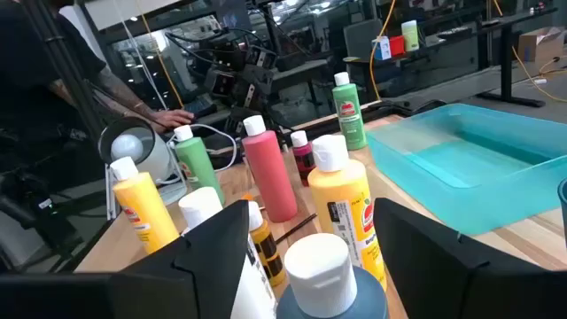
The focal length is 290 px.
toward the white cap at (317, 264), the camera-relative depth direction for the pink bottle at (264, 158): closer
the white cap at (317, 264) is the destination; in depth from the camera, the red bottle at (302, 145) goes closer
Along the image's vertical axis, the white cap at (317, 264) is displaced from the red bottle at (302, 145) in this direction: down.
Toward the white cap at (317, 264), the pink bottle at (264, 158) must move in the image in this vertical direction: down.
